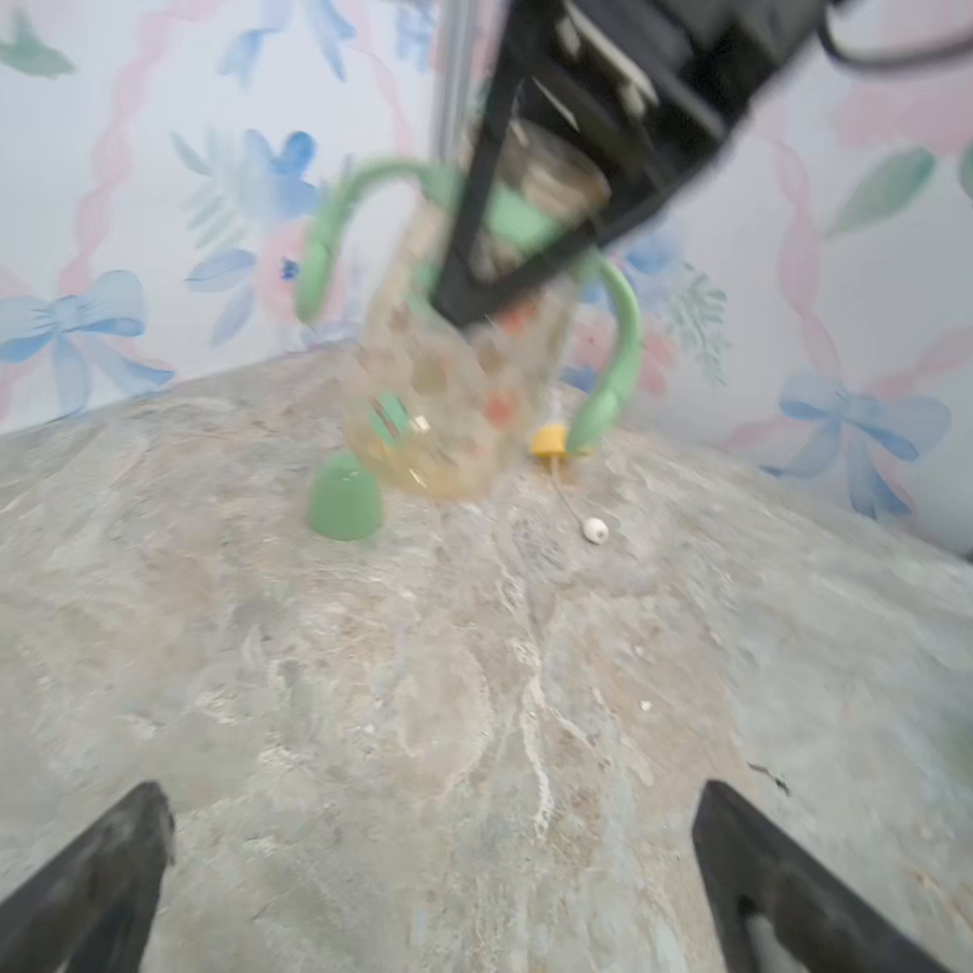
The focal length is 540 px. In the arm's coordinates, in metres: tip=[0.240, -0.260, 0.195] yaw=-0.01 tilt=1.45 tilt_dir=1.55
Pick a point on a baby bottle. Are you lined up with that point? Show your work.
Baby bottle: pixel (449, 395)
Spot straight below the gripper: below the picture
Gap right in the picture ≈ 0.004 m
Gap up in the picture ≈ 0.124 m
Picture right, in the arm's axes = (cos(yaw), sin(yaw)) = (cos(-0.01), sin(-0.01)) = (1.000, -0.010)
Picture up, in the arm's axes = (-sin(yaw), cos(yaw)) = (0.010, 1.000)
Move = gap right * picture right + gap up * picture up = 0.004 * (1.000, -0.010) + 0.124 * (0.010, 1.000) = (0.005, 0.124) m
Goal = tip + move = (0.240, -0.260) + (0.005, 0.124) = (0.245, -0.136) m
Distance to move = sqrt(0.005^2 + 0.124^2) = 0.124 m
Lined up (within 0.02 m)? 0.124 >= 0.02, so no
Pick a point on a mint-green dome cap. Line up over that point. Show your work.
Mint-green dome cap: pixel (345, 507)
Spot straight below the gripper: below the picture
Gap right in the picture ≈ -0.055 m
Gap up in the picture ≈ 0.292 m
Picture right, in the arm's axes = (cos(yaw), sin(yaw)) = (cos(-0.01), sin(-0.01)) = (1.000, -0.010)
Picture up, in the arm's axes = (-sin(yaw), cos(yaw)) = (0.010, 1.000)
Move = gap right * picture right + gap up * picture up = -0.055 * (1.000, -0.010) + 0.292 * (0.010, 1.000) = (-0.052, 0.293) m
Goal = tip + move = (0.240, -0.260) + (-0.052, 0.293) = (0.188, 0.033) m
Distance to move = sqrt((-0.052)^2 + 0.293^2) = 0.298 m
Lined up to begin with (within 0.02 m)? 0.298 >= 0.02, so no
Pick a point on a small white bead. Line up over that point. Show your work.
Small white bead: pixel (594, 529)
Spot straight below the gripper: below the picture
Gap right in the picture ≈ 0.155 m
Gap up in the picture ≈ 0.326 m
Picture right, in the arm's axes = (cos(yaw), sin(yaw)) = (cos(-0.01), sin(-0.01)) = (1.000, -0.010)
Picture up, in the arm's axes = (-sin(yaw), cos(yaw)) = (0.010, 1.000)
Move = gap right * picture right + gap up * picture up = 0.155 * (1.000, -0.010) + 0.326 * (0.010, 1.000) = (0.158, 0.324) m
Goal = tip + move = (0.240, -0.260) + (0.158, 0.324) = (0.398, 0.064) m
Distance to move = sqrt(0.158^2 + 0.324^2) = 0.360 m
Lined up to begin with (within 0.02 m)? 0.360 >= 0.02, so no
